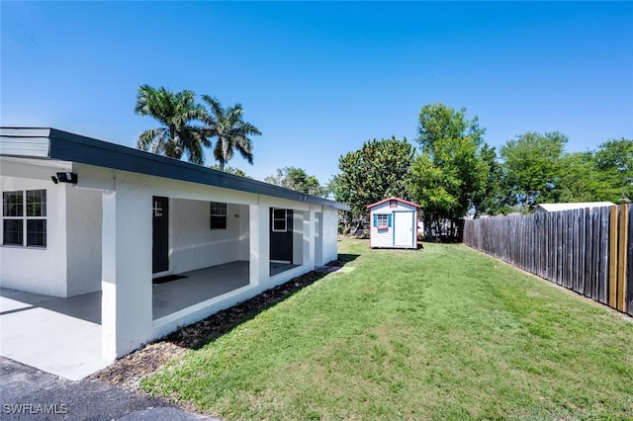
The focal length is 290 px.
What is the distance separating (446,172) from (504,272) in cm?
1482

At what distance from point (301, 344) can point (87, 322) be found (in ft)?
11.2

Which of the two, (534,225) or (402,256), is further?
(402,256)

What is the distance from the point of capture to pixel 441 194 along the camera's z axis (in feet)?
69.2

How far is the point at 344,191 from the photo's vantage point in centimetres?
2484

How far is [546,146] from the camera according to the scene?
34562 mm

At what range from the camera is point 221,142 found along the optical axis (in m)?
24.8

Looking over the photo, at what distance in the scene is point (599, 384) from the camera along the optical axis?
2.91m

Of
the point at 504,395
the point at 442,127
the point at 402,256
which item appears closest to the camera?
the point at 504,395

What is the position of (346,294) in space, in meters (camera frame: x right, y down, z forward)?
(0.68, 1.89, 6.45)

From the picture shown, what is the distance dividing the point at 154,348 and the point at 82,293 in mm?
3624

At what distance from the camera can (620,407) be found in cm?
256

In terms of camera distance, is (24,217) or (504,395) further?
(24,217)

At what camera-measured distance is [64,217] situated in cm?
552

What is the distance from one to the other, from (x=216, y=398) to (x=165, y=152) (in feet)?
71.5

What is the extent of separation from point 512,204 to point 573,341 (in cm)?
3307

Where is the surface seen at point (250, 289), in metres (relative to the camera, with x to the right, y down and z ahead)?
(-1.39, 1.67, 6.05)

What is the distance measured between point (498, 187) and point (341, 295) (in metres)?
29.6

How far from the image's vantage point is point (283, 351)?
3645 mm

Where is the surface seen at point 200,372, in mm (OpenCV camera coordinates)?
(-1267, 1764, 3115)

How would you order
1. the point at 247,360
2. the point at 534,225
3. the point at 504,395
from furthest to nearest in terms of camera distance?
the point at 534,225 → the point at 247,360 → the point at 504,395

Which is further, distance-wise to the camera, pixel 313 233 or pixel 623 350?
pixel 313 233

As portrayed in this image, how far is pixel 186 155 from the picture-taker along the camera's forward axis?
865 inches
